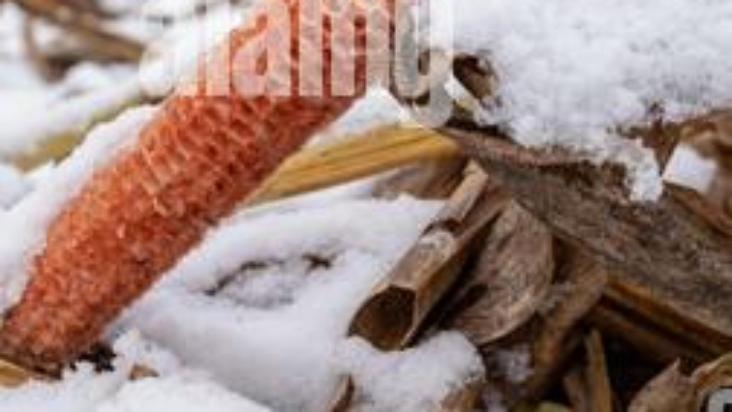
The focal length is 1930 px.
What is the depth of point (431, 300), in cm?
63.9
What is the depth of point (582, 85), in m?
0.514
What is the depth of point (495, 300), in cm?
64.3
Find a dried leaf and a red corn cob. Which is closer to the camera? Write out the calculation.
Dried leaf: at (503, 279), depth: about 64.3 cm
Red corn cob: at (207, 152), depth: about 55.9 cm
Depths: 55.9 < 64.3
Answer: red corn cob
